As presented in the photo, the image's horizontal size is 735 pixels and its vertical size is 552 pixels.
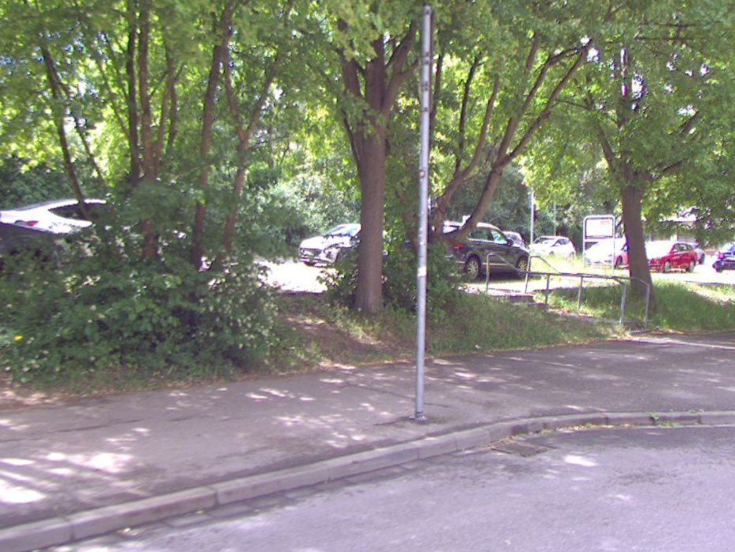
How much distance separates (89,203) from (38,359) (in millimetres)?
2422

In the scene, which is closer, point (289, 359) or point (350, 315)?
point (289, 359)

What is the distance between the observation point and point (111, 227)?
8881 mm

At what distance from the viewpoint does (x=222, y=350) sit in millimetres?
9341

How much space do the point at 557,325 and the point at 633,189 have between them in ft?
18.5

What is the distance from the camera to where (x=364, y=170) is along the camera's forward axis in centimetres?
1222

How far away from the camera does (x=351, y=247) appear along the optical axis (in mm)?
12627

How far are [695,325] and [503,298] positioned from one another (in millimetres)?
4128

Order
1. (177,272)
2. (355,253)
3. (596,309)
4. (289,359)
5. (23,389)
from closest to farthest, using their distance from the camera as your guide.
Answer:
(23,389)
(177,272)
(289,359)
(355,253)
(596,309)

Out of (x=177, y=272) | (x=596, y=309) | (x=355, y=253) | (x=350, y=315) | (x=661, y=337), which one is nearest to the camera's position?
(x=177, y=272)

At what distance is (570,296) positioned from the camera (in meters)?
18.4

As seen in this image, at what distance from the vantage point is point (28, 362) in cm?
772

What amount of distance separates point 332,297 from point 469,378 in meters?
3.74

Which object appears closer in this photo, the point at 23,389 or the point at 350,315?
the point at 23,389

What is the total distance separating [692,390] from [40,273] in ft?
24.8

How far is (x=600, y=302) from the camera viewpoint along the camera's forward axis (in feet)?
60.2

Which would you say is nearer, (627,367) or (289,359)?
(289,359)

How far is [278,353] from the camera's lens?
9.94m

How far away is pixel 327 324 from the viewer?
38.1 feet

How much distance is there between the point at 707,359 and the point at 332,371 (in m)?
5.85

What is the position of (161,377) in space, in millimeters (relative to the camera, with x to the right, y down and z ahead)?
(-2200, 1041, 8249)

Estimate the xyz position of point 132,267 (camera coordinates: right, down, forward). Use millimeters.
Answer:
(-2689, -98, 8773)

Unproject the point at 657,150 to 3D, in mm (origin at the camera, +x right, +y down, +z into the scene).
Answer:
(5423, -2277, 15280)
